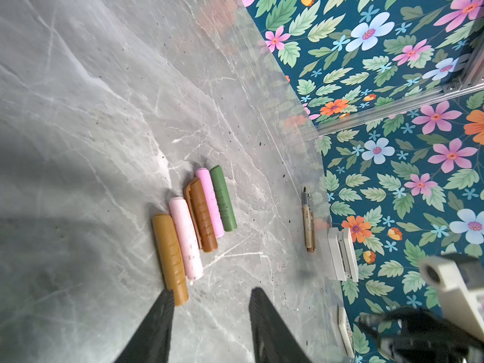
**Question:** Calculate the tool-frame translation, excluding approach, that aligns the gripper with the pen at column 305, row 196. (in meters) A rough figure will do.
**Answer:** Right 0.21 meters, down 0.14 meters

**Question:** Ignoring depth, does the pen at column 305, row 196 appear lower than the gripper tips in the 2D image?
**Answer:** No

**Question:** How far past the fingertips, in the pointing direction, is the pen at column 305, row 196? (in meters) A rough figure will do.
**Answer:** About 0.33 meters

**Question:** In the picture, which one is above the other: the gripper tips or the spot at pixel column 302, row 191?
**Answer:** The spot at pixel column 302, row 191

